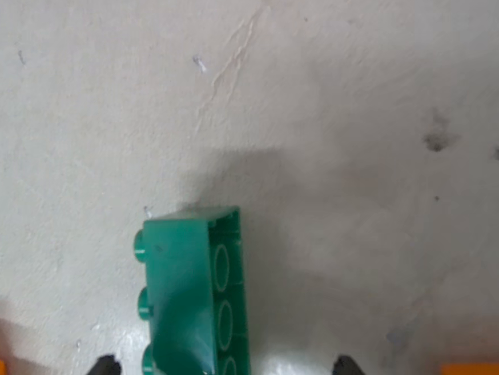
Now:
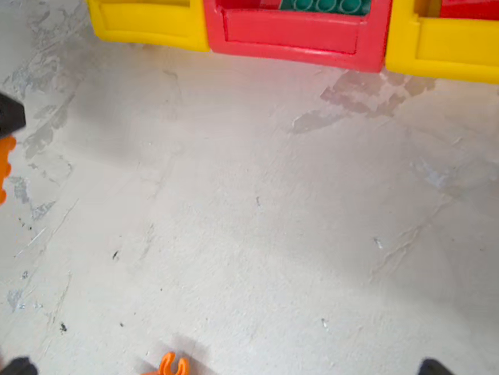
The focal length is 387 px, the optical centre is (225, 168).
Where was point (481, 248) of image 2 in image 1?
[349, 20]
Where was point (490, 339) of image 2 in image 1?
[377, 161]
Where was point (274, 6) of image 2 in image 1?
out of view
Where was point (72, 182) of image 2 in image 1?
out of view
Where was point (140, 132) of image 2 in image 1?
out of view
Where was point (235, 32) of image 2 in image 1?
out of view
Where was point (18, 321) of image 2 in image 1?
out of view
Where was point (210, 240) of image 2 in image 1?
out of view
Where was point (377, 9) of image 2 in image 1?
out of view
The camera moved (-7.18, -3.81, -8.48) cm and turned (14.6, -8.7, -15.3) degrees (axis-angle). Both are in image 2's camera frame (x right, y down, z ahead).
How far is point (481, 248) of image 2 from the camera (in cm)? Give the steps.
Same point in image 1: (349, 20)
Lens distortion: small, but non-square pixels can throw off triangulation
Depth by eye ≈ 20.1 cm
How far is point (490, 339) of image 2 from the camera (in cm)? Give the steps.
Same point in image 1: (377, 161)
Lens distortion: small, but non-square pixels can throw off triangulation
Depth by eye ≈ 18.9 cm
